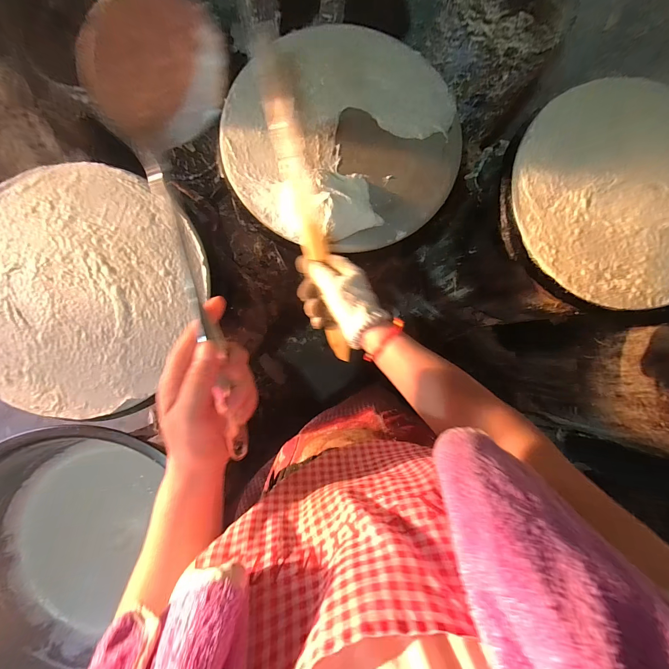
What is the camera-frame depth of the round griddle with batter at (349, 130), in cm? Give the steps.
Opposite edges: (219, 138), (461, 138)
Actual span across the view ≈ 38.2 cm
Apparent span = 461 − 219 = 242 px
Focal length ≈ 310 px
Depth = focal length × actual span ÷ apparent span = 310 × 38.2 ÷ 242 = 48.9 cm
